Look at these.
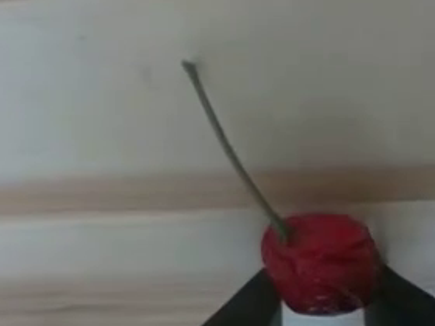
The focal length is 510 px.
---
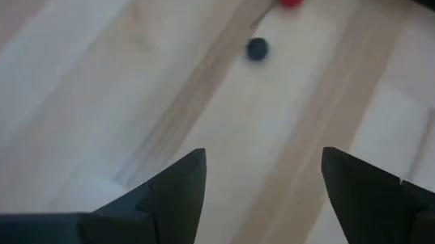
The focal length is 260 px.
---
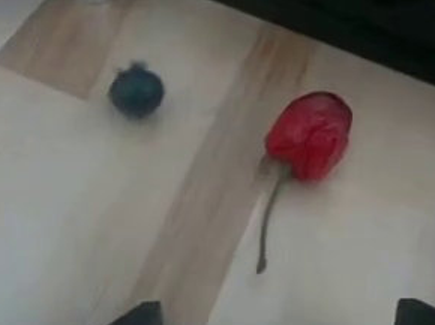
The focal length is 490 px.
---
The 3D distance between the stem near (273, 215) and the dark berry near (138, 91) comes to 0.049 meters.
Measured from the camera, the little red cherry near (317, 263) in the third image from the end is 0.086 meters away.
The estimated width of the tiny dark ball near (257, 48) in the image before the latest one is 0.015 meters.
